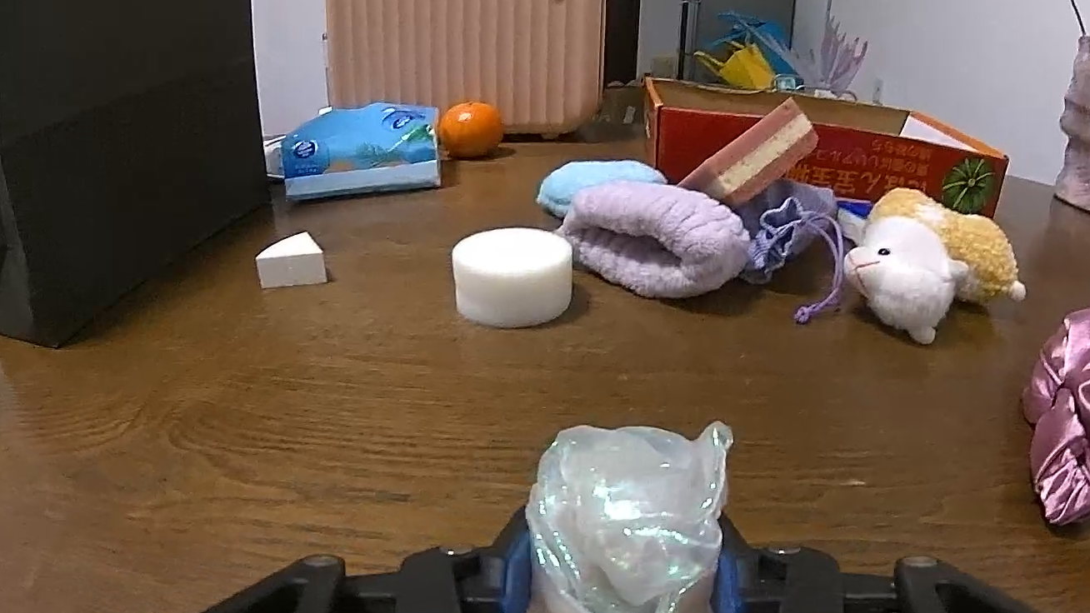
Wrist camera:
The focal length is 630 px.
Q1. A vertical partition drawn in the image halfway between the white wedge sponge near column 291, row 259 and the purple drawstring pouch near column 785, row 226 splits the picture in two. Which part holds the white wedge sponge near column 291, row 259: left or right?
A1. left

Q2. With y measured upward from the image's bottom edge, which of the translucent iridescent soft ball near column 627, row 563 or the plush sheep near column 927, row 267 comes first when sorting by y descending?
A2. the plush sheep

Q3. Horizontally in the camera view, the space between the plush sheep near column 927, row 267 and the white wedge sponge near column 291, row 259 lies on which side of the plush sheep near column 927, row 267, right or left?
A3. left

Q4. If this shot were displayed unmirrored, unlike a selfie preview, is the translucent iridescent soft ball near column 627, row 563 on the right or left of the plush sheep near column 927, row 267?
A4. left

